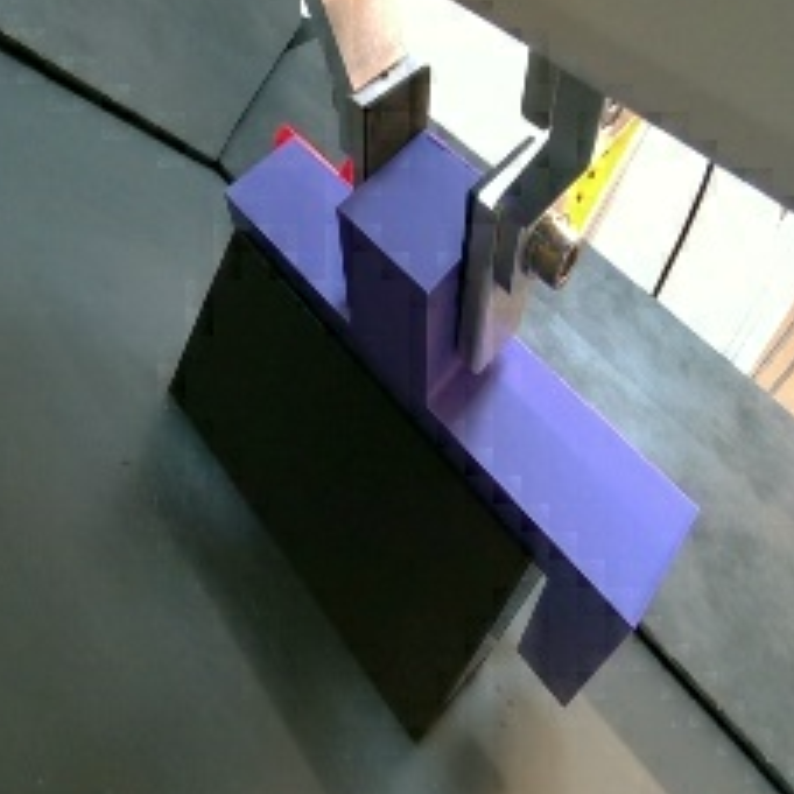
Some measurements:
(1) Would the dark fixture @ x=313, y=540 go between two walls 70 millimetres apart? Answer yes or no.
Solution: Yes
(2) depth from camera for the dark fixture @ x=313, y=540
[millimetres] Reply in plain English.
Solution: The distance between the lens and the dark fixture @ x=313, y=540 is 160 millimetres.
